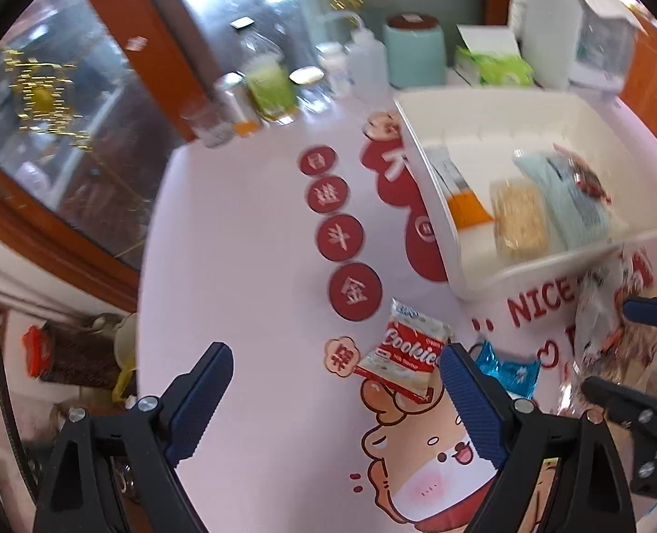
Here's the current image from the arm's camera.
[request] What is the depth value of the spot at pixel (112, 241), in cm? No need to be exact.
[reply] approximately 76 cm
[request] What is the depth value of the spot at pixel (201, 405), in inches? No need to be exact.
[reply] approximately 3 in
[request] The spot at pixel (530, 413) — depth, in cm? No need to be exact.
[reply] approximately 6 cm
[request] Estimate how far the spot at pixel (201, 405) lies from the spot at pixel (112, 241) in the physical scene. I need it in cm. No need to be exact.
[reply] approximately 98 cm
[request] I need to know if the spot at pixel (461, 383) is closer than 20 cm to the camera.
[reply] yes
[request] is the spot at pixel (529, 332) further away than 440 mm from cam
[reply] no
